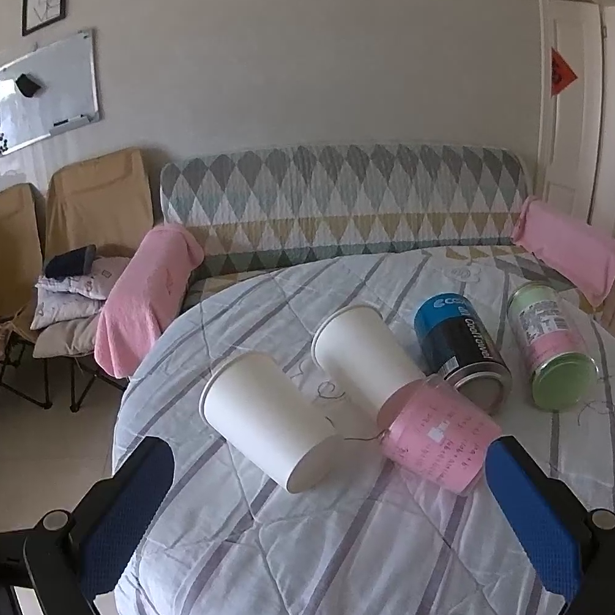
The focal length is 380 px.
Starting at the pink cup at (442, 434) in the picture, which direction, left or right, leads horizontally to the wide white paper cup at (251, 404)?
Left.
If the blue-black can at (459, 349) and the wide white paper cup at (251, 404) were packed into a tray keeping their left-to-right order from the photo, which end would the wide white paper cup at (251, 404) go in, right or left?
Left.
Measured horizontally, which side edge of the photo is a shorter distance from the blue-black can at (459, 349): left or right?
Right.
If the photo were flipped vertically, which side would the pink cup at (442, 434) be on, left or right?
Right.
